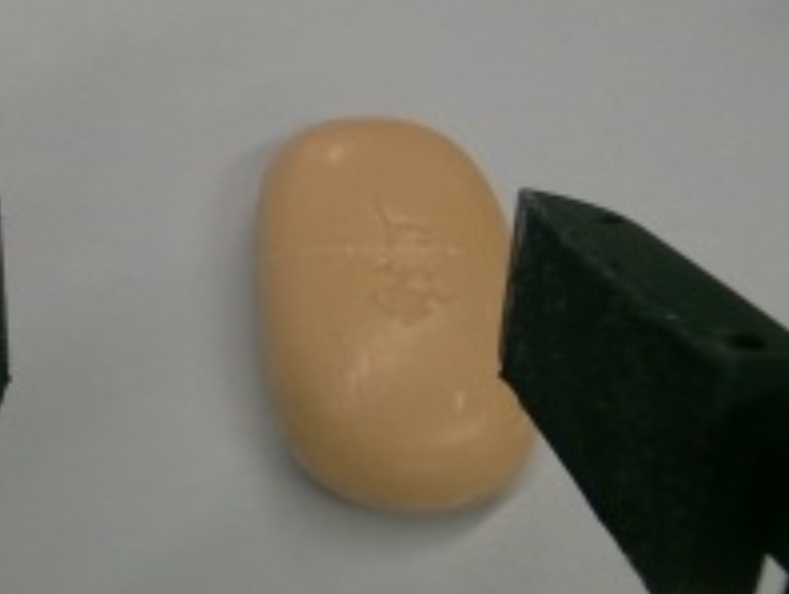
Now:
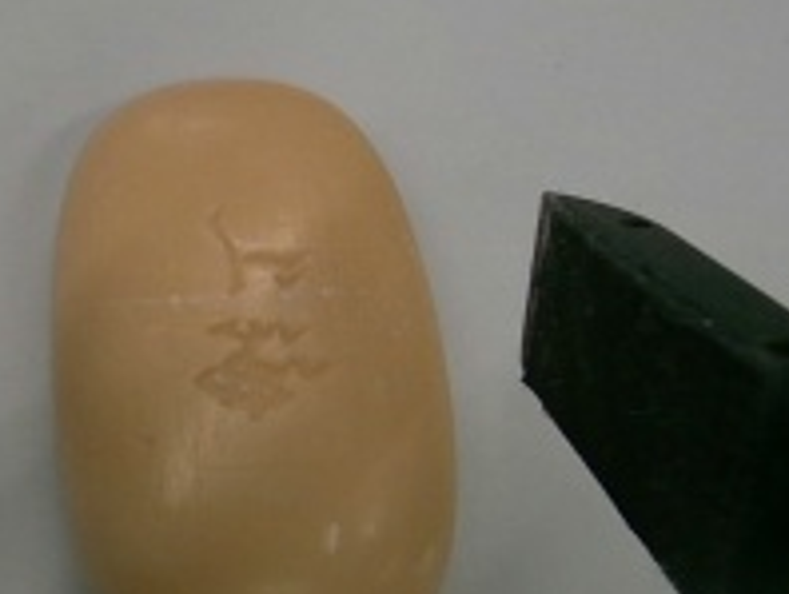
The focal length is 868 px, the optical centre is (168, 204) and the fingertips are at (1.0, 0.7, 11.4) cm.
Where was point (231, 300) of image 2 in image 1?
[388, 251]
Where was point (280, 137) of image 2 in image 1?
[415, 153]
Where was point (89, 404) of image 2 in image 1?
[290, 312]
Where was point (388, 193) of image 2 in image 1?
[487, 194]
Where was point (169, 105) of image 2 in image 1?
[335, 131]
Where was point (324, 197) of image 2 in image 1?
[446, 192]
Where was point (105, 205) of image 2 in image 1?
[296, 189]
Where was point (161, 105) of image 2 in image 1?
[329, 131]
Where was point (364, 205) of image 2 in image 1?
[472, 200]
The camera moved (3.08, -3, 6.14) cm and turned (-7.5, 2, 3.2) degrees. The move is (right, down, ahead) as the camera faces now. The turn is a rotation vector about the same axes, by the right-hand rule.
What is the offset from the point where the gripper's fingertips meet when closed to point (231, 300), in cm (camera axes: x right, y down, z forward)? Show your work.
Match in image 1: (388, 251)
Lens distortion: small
Without the rotation = (388, 251) rotated by (7.5, -2, -3.2) degrees = (356, 126)
Shift in y = 126 − 300 = -174 px
Pixels from centre = 126 − 204 = -78 px
Depth = (focal length × move down − pixels from centre × move ahead) / shift = (868 × (-3) − (-78) × 6.14) / (-174) = (-2604 − (-478.92)) / (-174) = -2125.08 / (-174) = 12.2 cm
Right of the camera = (x − centre x) × depth / focal length = (231 − 168) × 12.2 / 868 = 0.9 cm
Down from the camera = (y − centre y) × depth / focal length = (300 − 204) × 12.2 / 868 = 1.3 cm
Offset = (right, down, depth) − fingertips = (0.9, 1.3, 12.2) − (1.0, 0.7, 11.4) = (-0.1, 0.6, 0.8) cm
Would the fingertips close on that exact spot? maybe
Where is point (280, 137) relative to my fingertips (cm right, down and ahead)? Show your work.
Match in image 1: (415, 153)
Lens distortion: small
Without the rotation = (415, 153) rotated by (7.5, -2, -3.2) degrees = (380, 25)
Shift in y = 25 − 137 = -112 px
Pixels from centre = 25 − 204 = -179 px
Depth = (focal length × move down − pixels from centre × move ahead) / shift = (868 × (-3) − (-179) × 6.14) / (-112) = (-2604 − (-1099.06)) / (-112) = -1504.94 / (-112) = 13.4 cm
Right of the camera = (x − centre x) × depth / focal length = (280 − 168) × 13.4 / 868 = 1.7 cm
Down from the camera = (y − centre y) × depth / focal length = (137 − 204) × 13.4 / 868 = -1.0 cm
Offset = (right, down, depth) − fingertips = (1.7, -1.0, 13.4) − (1.0, 0.7, 11.4) = (0.7, -1.7, 2.0) cm
Would the fingertips close on that exact spot? no
